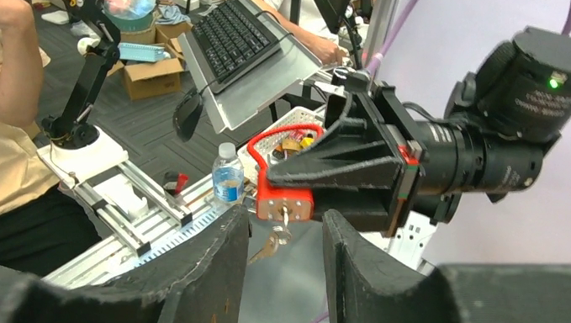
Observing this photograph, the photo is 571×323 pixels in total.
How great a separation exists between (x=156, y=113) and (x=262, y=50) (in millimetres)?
2066

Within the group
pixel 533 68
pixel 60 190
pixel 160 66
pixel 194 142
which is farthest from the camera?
pixel 160 66

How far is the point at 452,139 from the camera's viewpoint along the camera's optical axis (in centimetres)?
25.4

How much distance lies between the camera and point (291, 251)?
0.799 m

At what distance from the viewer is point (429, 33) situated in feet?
1.885

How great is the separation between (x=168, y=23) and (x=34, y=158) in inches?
98.38

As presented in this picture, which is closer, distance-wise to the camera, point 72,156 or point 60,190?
point 72,156

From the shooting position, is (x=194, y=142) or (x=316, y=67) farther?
(x=194, y=142)

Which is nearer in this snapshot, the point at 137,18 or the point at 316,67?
the point at 316,67

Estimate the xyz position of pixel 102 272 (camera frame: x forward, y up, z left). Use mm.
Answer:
(720, -220, 363)

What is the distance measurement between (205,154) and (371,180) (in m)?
2.078

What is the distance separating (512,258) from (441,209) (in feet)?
0.880

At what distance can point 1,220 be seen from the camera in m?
0.833

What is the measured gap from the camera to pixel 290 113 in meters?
1.056

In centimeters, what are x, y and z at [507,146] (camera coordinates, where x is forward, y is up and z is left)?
(25.4, 1.1, -16.1)

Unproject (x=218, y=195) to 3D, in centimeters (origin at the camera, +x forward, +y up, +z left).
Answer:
(76.0, -7.1, 13.9)

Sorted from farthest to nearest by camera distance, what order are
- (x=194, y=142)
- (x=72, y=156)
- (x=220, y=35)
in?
1. (x=194, y=142)
2. (x=72, y=156)
3. (x=220, y=35)

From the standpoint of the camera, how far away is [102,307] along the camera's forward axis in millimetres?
45

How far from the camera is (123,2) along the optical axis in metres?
2.780

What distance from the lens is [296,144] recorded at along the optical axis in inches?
41.34

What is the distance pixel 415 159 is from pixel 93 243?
0.896m

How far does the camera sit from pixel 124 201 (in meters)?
0.848

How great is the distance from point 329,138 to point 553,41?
6.14 inches
